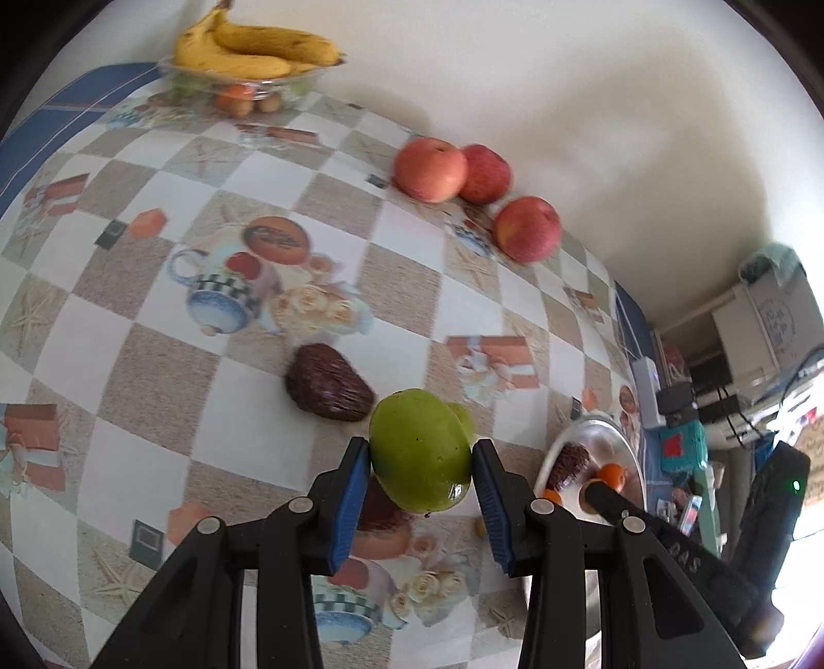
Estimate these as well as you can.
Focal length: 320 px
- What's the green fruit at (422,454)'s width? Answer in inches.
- 1.4 inches.
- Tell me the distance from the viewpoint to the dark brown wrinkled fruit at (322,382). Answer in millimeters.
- 153 millimeters.
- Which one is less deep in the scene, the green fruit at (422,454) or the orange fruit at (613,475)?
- The green fruit.
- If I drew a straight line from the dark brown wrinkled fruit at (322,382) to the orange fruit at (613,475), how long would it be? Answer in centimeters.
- 29.4 centimeters.
